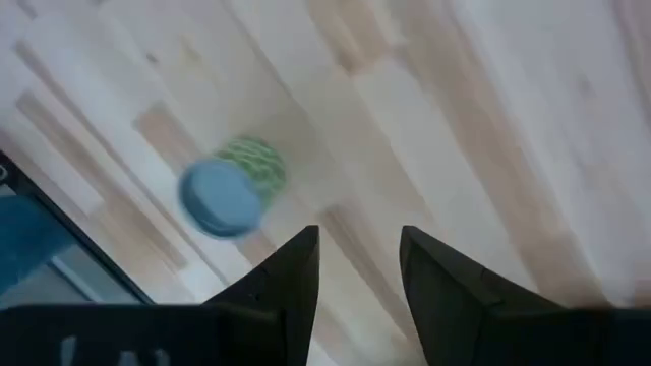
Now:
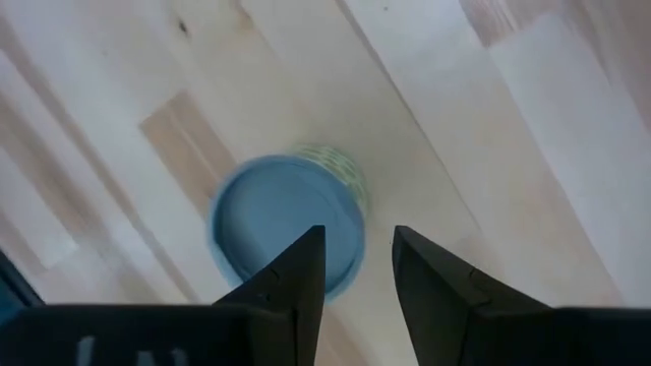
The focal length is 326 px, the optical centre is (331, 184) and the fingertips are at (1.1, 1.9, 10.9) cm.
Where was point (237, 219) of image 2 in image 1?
[195, 190]
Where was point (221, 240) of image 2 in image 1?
[186, 202]
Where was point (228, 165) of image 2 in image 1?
[193, 148]
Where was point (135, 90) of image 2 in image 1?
[126, 99]
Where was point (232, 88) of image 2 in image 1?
[190, 100]
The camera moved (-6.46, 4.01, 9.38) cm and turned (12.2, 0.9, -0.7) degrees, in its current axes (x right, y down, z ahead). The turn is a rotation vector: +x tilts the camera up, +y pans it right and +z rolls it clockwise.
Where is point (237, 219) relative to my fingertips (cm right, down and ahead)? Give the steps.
Same point in image 1: (195, 190)
Lens distortion: small
With the camera's turn undone = (195, 190) rotated by (-12.2, -0.9, 0.7) degrees = (185, 259)
Disparity in x = 185 − 237 = -52 px
Pixels from centre = 185 − 331 = -146 px
Depth = (focal length × move right − pixels from centre × move ahead) ÷ disparity = (326 × (-6.46) − (-146) × 9.38) ÷ (-52) = (-2105.96 − (-1369.48)) ÷ (-52) = -736.48 ÷ (-52) = 14.2 cm
Right of the camera = (x − centre x) × depth ÷ focal length = (237 − 331) × 14.2 ÷ 326 = -4.1 cm
Down from the camera = (y − centre y) × depth ÷ focal length = (219 − 184) × 14.2 ÷ 326 = 1.5 cm
Offset = (right, down, depth) − fingertips = (-4.1, 1.5, 14.2) − (1.1, 1.9, 10.9) = (-5.2, -0.4, 3.3) cm
Would closing now pinch that exact spot? no
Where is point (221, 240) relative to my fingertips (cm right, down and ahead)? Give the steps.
Same point in image 1: (186, 202)
Lens distortion: small
With the camera's turn undone = (186, 202) rotated by (-12.2, -0.9, 0.7) degrees = (174, 272)
Disparity in x = 174 − 221 = -47 px
Pixels from centre = 174 − 331 = -157 px
Depth = (focal length × move right − pixels from centre × move ahead) ÷ disparity = (326 × (-6.46) − (-157) × 9.38) ÷ (-47) = (-2105.96 − (-1472.66)) ÷ (-47) = -633.3 ÷ (-47) = 13.5 cm
Right of the camera = (x − centre x) × depth ÷ focal length = (221 − 331) × 13.5 ÷ 326 = -4.6 cm
Down from the camera = (y − centre y) × depth ÷ focal length = (240 − 184) × 13.5 ÷ 326 = 2.3 cm
Offset = (right, down, depth) − fingertips = (-4.6, 2.3, 13.5) − (1.1, 1.9, 10.9) = (-5.7, 0.4, 2.6) cm
Would closing now pinch that exact spot? no
